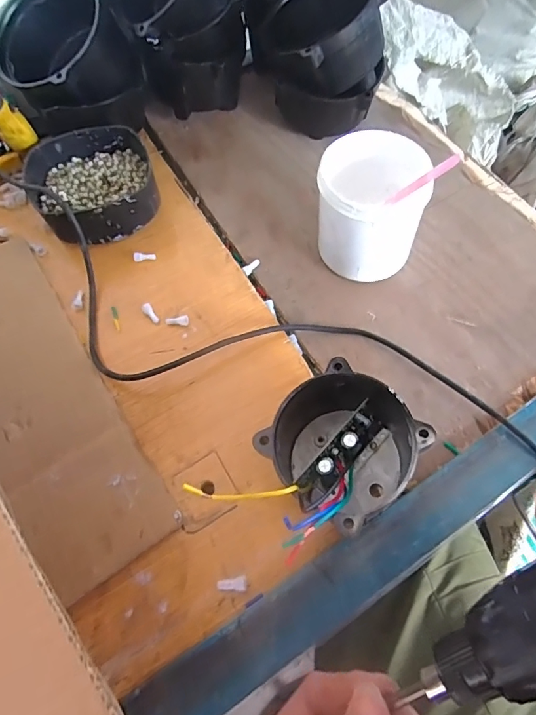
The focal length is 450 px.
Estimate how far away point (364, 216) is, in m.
0.37
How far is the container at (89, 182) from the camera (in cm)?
46.6
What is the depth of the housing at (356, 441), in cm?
32.0
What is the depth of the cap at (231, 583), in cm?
30.6
